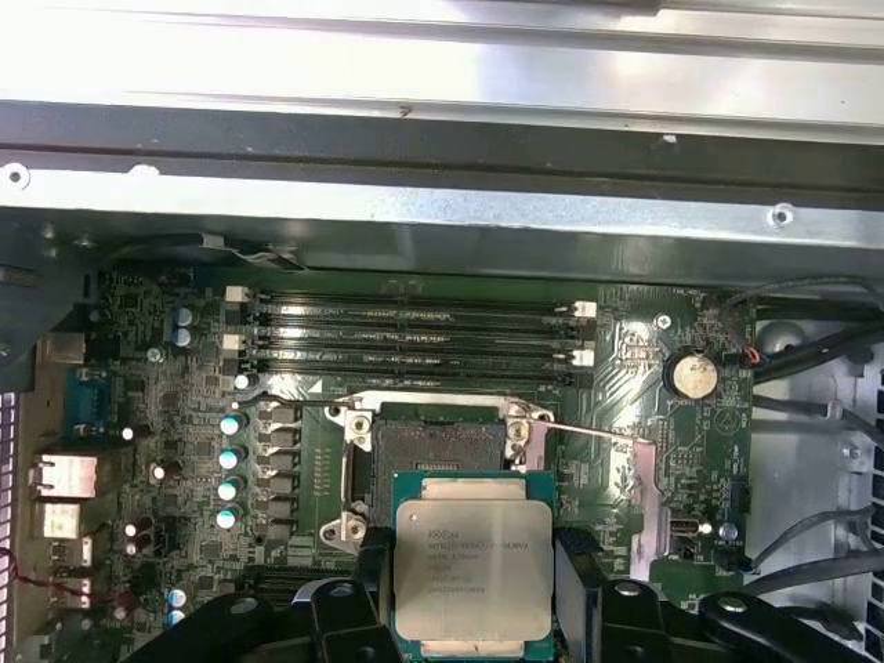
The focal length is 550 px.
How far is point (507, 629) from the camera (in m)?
0.15
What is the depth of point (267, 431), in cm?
24.8
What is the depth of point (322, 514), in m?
0.25
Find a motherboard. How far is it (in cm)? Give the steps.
Position in the image: (250, 408)
Endpoints: (37, 464), (747, 451)
Apparent span = sqrt((747 - 37)^2 + (464 - 451)^2) = 710 px
Physical span: about 30.5 cm
Depth = focal length * physical span / apparent span = 550 * 30.5 / 710 = 23.6 cm
